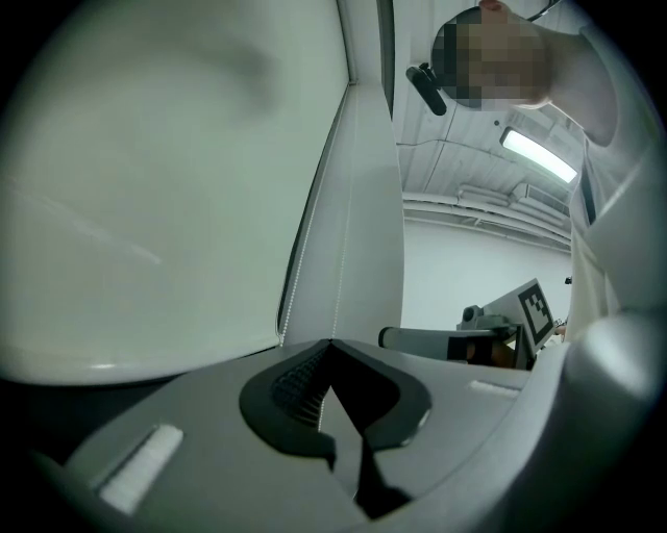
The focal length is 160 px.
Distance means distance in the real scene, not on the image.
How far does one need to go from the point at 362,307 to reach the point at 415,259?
6.453 ft

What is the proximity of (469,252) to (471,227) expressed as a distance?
1.230 feet

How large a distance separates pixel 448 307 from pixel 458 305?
14.5cm

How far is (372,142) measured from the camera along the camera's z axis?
0.422m

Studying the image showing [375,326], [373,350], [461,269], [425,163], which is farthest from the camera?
[461,269]

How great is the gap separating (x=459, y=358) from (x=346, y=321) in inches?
7.73

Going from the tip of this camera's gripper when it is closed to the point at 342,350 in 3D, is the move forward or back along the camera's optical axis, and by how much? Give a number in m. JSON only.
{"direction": "back", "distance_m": 0.021}

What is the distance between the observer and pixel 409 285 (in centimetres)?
184.9

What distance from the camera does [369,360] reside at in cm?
7.4

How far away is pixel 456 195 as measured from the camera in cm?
144.9

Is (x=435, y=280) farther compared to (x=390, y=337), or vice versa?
(x=435, y=280)

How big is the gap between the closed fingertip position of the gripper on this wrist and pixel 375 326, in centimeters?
17.5

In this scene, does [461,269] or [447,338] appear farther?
[461,269]

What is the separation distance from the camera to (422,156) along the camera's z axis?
1402mm

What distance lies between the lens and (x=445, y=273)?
181.1cm

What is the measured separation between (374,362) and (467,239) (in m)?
2.708

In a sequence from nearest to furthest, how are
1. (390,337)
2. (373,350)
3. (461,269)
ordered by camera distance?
1. (373,350)
2. (390,337)
3. (461,269)

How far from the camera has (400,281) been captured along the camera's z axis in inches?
10.92

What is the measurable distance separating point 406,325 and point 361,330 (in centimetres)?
178.6

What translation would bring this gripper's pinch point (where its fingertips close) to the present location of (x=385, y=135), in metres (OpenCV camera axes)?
(0.172, -0.489, 0.315)

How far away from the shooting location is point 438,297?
1.746m

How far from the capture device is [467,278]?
1.736m

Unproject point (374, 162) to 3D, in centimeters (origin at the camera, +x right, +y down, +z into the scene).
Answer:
(12.1, -28.8, 38.8)

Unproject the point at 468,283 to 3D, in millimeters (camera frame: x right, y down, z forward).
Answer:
(1838, 251, 1714)

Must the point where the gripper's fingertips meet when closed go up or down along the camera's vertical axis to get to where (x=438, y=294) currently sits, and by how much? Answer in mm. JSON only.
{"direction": "down", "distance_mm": 316}

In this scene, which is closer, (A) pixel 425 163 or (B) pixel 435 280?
(A) pixel 425 163

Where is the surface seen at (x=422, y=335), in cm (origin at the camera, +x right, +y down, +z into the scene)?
(7.5, 5.8, 11.2)
